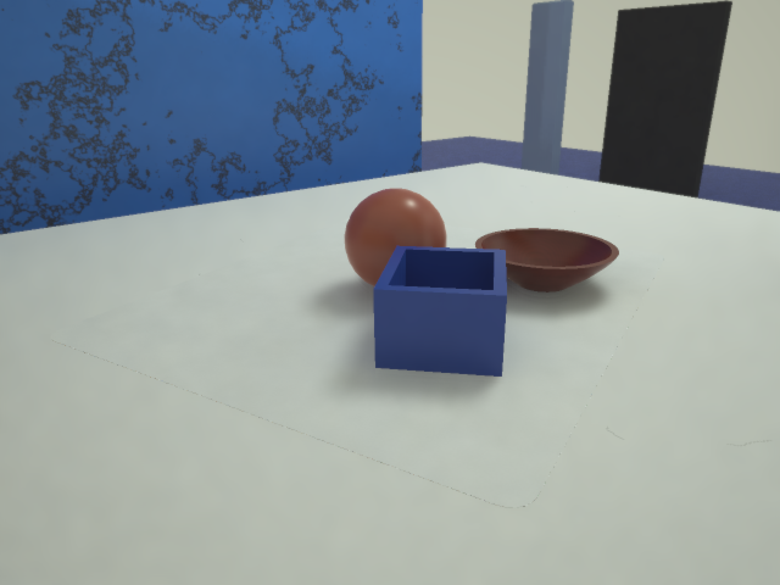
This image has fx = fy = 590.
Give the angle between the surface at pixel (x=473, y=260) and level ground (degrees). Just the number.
90
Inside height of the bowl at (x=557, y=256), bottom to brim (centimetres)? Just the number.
2.2
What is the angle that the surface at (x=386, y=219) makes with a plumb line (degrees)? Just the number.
38
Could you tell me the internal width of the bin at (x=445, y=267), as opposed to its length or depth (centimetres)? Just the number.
5.2
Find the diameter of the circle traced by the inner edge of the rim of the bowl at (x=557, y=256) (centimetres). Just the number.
8.8
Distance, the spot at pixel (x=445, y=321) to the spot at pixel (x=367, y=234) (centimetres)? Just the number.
10.5
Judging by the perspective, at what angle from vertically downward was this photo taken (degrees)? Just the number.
69
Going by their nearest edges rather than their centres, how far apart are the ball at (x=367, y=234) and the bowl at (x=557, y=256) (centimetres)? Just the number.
2.2
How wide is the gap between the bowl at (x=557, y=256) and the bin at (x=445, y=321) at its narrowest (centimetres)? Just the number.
2.4
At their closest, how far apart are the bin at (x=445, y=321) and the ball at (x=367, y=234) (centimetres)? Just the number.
0.8
